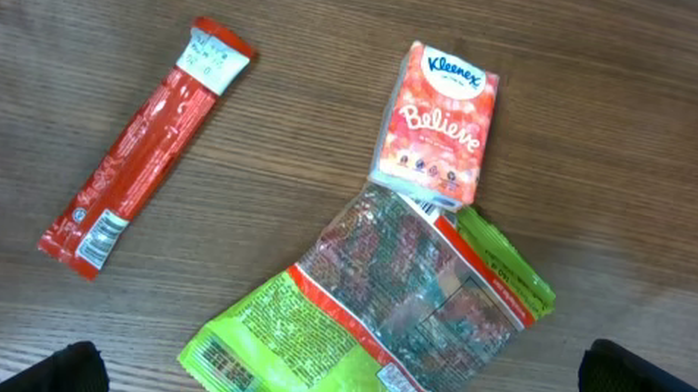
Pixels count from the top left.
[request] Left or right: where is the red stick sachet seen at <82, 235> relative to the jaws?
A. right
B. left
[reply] B
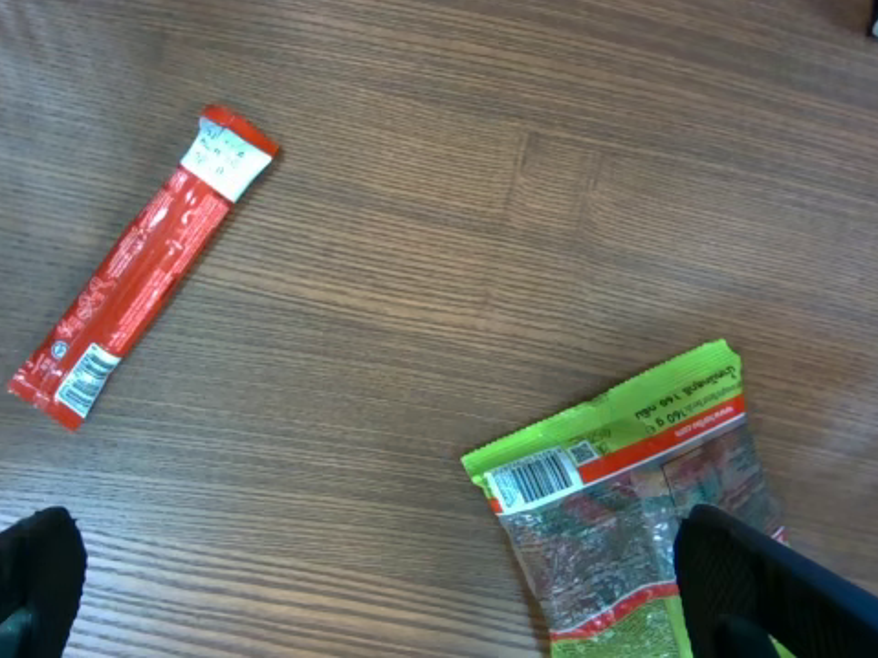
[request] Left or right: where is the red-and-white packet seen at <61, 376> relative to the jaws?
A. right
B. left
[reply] B
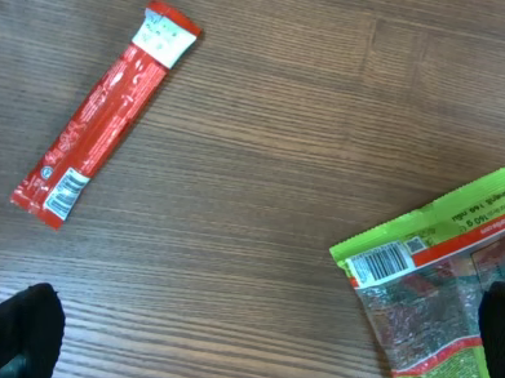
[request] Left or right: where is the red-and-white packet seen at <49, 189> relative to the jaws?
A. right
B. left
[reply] B
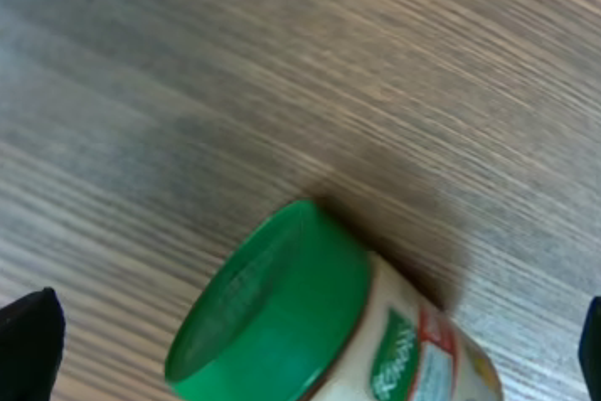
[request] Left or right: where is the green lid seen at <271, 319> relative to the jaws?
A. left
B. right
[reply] A
